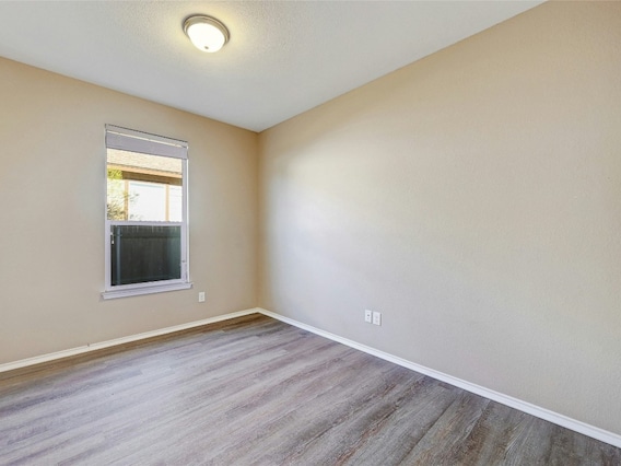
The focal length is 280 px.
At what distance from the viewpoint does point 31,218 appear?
2302 millimetres

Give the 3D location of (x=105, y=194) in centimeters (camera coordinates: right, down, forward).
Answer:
(-208, -39, 269)

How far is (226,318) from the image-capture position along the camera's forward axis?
11.9 feet

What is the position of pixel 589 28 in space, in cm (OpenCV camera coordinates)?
(160, -118, 168)

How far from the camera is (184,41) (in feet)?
6.67

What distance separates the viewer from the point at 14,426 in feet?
5.21

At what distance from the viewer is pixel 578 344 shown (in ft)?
5.66

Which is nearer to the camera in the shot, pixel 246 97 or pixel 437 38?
pixel 437 38

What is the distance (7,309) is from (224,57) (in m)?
2.79

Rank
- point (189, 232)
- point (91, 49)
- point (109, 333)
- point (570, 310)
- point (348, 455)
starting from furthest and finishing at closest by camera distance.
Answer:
point (189, 232) → point (109, 333) → point (91, 49) → point (570, 310) → point (348, 455)

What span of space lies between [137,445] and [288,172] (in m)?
2.94

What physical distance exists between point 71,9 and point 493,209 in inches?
123

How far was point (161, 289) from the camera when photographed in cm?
309

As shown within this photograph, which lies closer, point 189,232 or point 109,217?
point 109,217

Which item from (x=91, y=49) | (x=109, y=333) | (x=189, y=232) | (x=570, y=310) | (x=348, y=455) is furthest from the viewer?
(x=189, y=232)

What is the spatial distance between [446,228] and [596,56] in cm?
126

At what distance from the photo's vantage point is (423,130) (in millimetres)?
2347

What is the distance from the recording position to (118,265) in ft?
9.26

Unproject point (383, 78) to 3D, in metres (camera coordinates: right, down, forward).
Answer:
(0.67, -1.44, 2.60)

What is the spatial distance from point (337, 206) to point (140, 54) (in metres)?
2.18

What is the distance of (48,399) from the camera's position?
1.84 meters

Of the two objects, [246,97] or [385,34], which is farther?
[246,97]

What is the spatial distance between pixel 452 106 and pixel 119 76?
2907 mm
